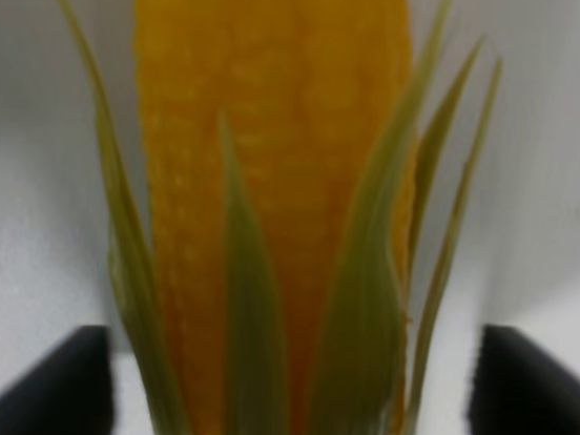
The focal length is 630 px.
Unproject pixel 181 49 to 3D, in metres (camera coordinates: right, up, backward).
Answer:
(-0.013, 0.020, -0.076)

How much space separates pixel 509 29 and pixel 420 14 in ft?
0.055

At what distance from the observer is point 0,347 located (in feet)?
0.422

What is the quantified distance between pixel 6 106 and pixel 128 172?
0.076 feet

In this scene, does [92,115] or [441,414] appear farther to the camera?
[441,414]

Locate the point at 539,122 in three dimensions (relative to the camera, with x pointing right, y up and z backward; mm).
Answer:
(48, 18, -123)

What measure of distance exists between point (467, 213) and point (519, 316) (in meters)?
0.030

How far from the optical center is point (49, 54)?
0.107m

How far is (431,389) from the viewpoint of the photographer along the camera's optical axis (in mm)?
148

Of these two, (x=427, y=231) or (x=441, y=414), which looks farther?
(x=441, y=414)

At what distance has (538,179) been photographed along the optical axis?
12.9 cm

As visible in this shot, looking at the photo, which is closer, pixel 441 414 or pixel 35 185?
pixel 35 185

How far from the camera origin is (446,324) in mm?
141

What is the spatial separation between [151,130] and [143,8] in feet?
0.049

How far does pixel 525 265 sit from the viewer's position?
0.449ft

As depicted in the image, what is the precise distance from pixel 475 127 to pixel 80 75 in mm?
73

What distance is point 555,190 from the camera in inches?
5.12

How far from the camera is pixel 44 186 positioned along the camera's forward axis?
11.6 centimetres

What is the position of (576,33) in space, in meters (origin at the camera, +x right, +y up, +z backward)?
(0.052, 0.033, -0.117)

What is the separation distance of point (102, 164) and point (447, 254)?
0.234 feet

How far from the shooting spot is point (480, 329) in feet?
0.468
